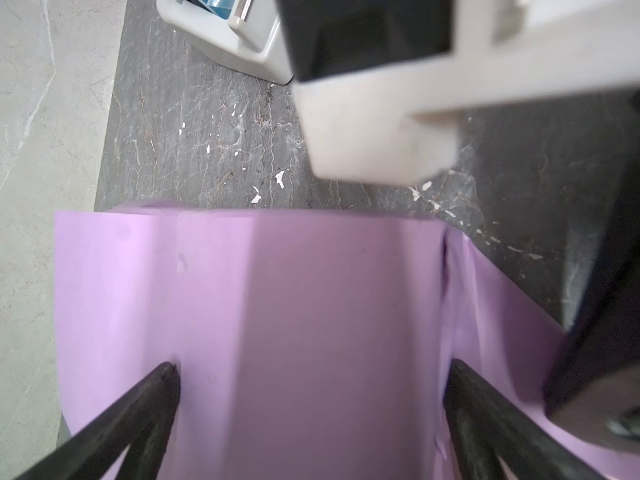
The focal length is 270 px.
What's the straight distance from the point at [207, 19] over to the point at [215, 273]?
1) 0.165 m
2) 0.350 m
3) 0.077 m
4) 0.036 m
Answer: 1
Where along the depth axis is the point at [358, 196], counting from the camera?
1) 0.144 m
2) 0.100 m
Answer: 1
what is distance of the point at [196, 94] to the camera
1) 0.238 m
2) 0.120 m
Answer: 1
Measure how far the point at [15, 192] and the point at [595, 369] are from each other.
1) 0.300 m
2) 0.537 m
Answer: 2
Which is closest to the camera between the point at [207, 19] and the point at [15, 192]?
1) the point at [207, 19]
2) the point at [15, 192]
Answer: 1
